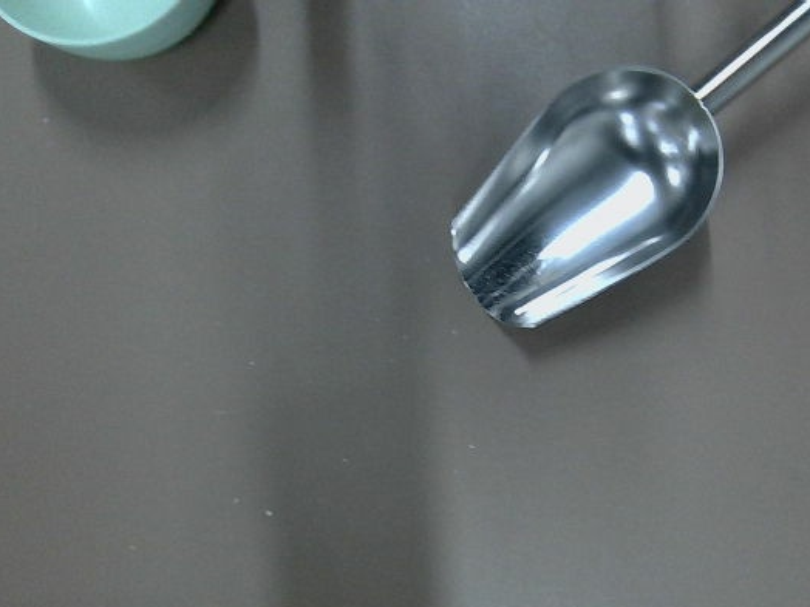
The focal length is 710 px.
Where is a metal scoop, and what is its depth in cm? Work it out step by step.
Position in the image: (609, 178)
Opposite edges: (590, 77), (713, 201)
Apparent size = sqrt((713 - 590)**2 + (201 - 77)**2) = 175 px
True size ~ 8.7 cm
Depth = focal length * true size / apparent size = 710 * 8.7 / 175 = 35.3 cm
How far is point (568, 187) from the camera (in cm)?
36.6
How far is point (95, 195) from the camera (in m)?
0.414
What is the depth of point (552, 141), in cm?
36.3
